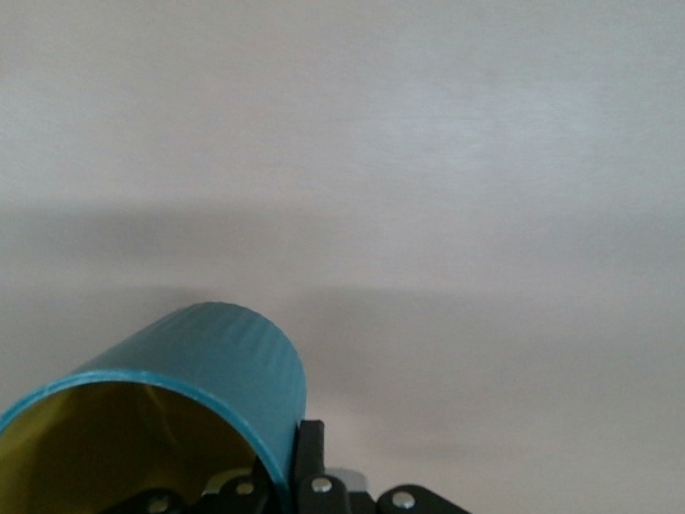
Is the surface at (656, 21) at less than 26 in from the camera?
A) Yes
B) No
A)
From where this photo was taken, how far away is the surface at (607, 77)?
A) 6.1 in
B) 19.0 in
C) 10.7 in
C)
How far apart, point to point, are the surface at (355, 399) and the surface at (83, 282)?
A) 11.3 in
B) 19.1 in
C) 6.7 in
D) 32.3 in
C)
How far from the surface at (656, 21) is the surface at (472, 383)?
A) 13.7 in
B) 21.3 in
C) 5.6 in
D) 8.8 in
D)
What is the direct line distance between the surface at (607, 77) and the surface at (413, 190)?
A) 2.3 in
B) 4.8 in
B)
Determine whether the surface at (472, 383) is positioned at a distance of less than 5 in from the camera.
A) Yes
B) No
B)
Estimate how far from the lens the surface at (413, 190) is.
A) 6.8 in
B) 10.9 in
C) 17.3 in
B)
